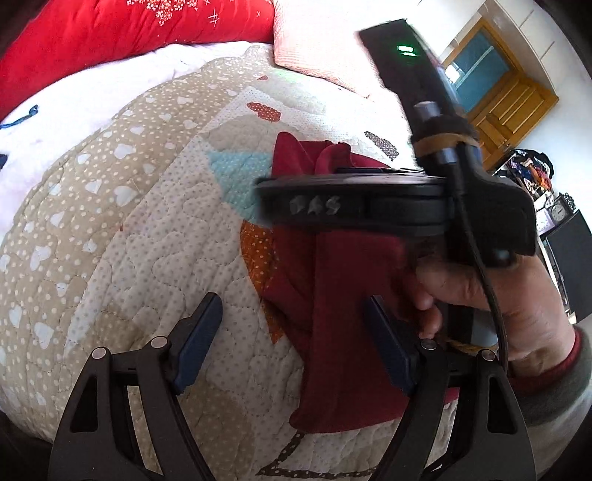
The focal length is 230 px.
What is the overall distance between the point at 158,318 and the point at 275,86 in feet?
1.113

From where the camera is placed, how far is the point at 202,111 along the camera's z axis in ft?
0.620

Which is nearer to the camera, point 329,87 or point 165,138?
point 165,138

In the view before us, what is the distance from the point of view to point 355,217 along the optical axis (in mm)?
78

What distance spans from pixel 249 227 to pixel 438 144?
118 mm

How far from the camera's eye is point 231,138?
7.40 inches

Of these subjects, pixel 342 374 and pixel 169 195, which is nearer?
pixel 342 374

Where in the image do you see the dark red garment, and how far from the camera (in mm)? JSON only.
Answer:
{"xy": [344, 333], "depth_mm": 114}

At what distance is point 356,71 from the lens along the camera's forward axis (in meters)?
0.389

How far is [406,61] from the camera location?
0.063 metres

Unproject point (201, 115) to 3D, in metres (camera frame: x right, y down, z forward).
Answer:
(-0.089, -0.124, 0.184)

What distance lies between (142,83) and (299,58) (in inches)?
11.70

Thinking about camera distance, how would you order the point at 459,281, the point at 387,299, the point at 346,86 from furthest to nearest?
1. the point at 346,86
2. the point at 387,299
3. the point at 459,281

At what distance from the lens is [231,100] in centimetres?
22.1

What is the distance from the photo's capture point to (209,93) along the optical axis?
0.210m

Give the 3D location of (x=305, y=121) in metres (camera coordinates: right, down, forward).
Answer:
(0.017, -0.160, 0.269)

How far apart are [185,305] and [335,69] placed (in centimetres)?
50.9

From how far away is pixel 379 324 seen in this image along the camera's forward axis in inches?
3.77

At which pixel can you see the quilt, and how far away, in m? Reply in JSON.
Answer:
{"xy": [155, 237], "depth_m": 0.113}
